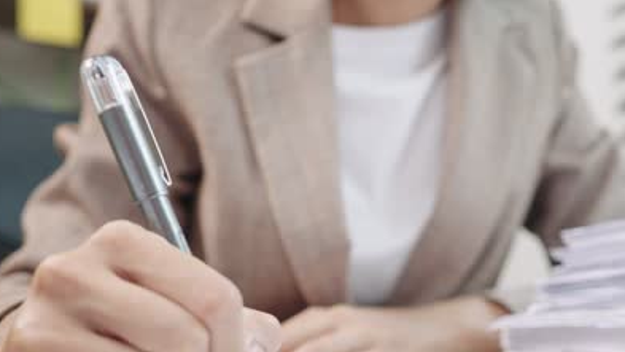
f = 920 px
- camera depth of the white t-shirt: 70.1cm
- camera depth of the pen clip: 35.6cm
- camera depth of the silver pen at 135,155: 34.8cm
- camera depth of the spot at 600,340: 41.8cm
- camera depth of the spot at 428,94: 72.5cm
